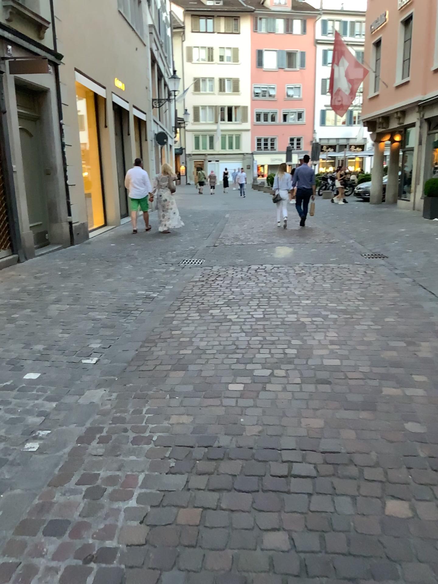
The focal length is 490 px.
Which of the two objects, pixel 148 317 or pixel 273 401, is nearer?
pixel 273 401

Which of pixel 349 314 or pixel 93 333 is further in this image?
pixel 349 314

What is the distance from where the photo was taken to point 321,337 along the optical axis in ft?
12.7

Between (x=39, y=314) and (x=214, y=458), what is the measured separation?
115 inches

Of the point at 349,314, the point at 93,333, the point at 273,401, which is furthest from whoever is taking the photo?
the point at 349,314

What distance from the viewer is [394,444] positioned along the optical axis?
233cm

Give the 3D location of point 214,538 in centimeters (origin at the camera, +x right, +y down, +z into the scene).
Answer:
(-1, 92, 176)

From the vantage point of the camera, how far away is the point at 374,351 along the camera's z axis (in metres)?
3.55

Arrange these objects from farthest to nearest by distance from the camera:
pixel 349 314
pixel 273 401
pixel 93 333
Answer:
pixel 349 314 → pixel 93 333 → pixel 273 401

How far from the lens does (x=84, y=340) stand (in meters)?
3.98

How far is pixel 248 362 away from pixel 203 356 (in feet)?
1.21

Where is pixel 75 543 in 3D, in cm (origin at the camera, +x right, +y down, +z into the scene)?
(-52, 94, 178)

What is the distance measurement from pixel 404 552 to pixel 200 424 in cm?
117

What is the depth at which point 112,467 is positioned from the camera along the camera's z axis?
87.4 inches

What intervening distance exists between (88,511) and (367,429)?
1.39 metres

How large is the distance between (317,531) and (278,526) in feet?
0.46

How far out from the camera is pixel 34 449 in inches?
95.1

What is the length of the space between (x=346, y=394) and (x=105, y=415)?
140 cm

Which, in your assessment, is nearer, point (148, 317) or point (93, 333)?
point (93, 333)

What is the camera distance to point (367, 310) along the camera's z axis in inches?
179

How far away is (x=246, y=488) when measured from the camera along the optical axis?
2033mm

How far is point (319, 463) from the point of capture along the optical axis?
219 cm

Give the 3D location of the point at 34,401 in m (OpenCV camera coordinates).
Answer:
(-1.11, 0.70, 2.93)
